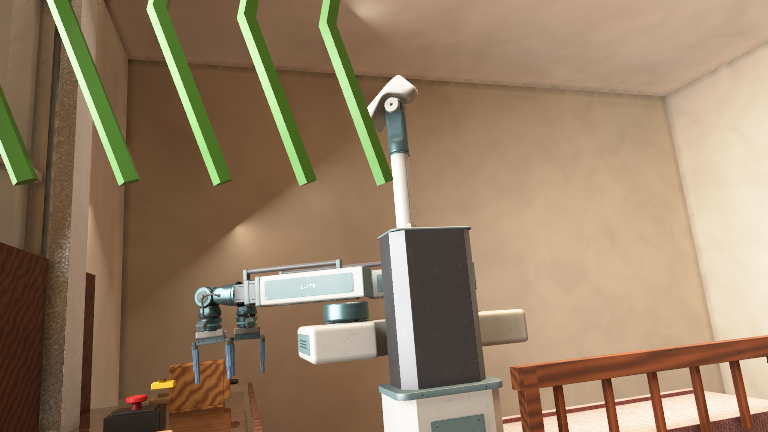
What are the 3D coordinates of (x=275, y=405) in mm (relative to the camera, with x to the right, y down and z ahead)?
(-690, 1204, 3080)

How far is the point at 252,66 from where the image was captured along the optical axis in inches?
137.68

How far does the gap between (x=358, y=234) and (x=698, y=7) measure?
273.3 centimetres

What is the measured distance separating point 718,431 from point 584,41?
2641 millimetres

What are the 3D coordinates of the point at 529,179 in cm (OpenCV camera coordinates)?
(119.6, -30.0, 398.5)

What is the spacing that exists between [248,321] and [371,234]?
2.019 meters

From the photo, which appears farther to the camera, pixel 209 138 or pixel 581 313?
pixel 581 313

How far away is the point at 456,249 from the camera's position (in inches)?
47.08

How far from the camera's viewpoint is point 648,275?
13.513ft

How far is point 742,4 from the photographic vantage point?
126.33 inches

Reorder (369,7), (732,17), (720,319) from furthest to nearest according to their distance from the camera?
1. (720,319)
2. (732,17)
3. (369,7)

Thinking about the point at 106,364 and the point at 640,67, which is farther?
the point at 640,67

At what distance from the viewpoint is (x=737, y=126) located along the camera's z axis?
3.948m

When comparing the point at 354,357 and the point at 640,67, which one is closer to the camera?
the point at 354,357

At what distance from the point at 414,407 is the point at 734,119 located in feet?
13.831

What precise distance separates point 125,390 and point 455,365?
8.270ft

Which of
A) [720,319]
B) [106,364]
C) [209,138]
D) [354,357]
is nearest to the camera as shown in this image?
[209,138]

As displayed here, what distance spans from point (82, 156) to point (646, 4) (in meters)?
3.311

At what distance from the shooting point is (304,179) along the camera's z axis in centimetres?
59.1

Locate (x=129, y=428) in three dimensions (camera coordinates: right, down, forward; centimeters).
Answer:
(-69.3, 57.8, 131.9)

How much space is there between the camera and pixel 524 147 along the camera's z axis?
158.97 inches

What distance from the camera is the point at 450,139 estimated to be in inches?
151.72

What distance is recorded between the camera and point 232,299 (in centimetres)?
143.4
